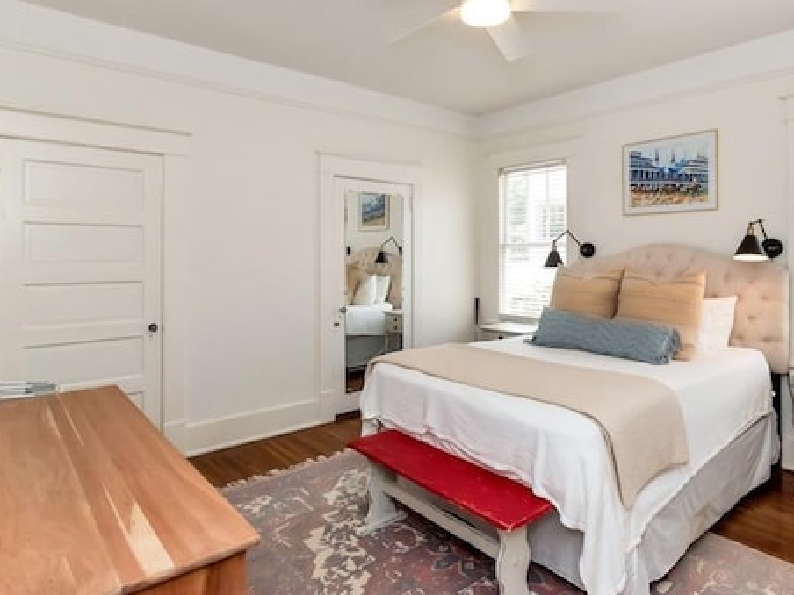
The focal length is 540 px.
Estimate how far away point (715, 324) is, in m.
3.33
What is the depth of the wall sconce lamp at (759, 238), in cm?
339.6
